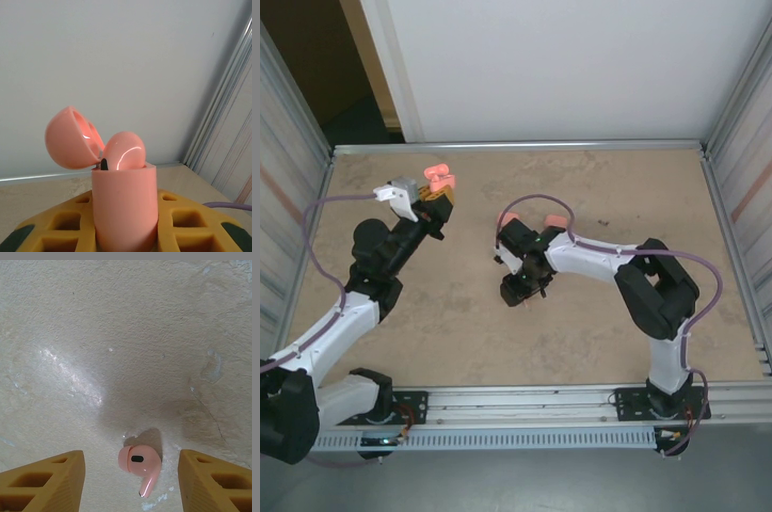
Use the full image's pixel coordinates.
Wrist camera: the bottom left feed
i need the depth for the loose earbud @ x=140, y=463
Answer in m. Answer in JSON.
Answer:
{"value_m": 0.104}
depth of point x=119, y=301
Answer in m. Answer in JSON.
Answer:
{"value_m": 0.094}
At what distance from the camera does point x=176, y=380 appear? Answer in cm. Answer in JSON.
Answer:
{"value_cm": 9.7}
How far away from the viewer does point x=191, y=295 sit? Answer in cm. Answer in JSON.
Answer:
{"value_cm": 8.6}
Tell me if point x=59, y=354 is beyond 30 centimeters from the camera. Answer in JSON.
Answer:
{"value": false}
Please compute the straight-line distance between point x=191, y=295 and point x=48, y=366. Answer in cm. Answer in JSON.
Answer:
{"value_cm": 7.9}
